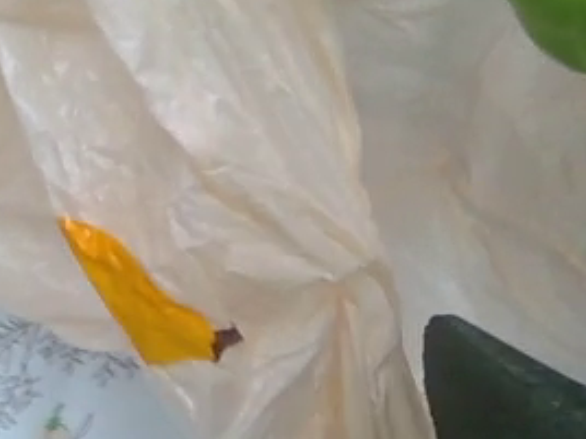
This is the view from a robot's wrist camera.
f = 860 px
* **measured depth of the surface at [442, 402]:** 0.142 m
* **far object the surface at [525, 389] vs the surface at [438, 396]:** the surface at [438, 396]
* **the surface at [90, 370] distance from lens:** 0.308 m
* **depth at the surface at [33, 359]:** 0.303 m
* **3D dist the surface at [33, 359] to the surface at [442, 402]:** 0.201 m
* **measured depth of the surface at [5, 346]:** 0.301 m
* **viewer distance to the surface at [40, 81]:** 0.168 m
